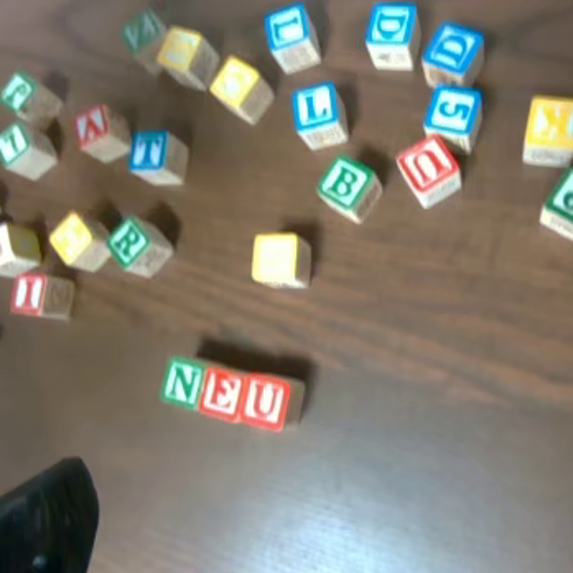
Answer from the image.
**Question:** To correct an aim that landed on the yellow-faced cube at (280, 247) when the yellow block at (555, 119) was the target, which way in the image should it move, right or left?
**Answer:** right

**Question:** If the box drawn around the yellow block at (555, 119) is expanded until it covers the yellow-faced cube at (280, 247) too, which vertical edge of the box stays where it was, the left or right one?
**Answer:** right

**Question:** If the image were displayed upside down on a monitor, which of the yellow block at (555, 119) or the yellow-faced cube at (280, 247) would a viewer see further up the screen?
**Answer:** the yellow-faced cube

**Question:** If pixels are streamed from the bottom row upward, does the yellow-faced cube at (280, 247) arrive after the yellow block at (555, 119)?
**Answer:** no

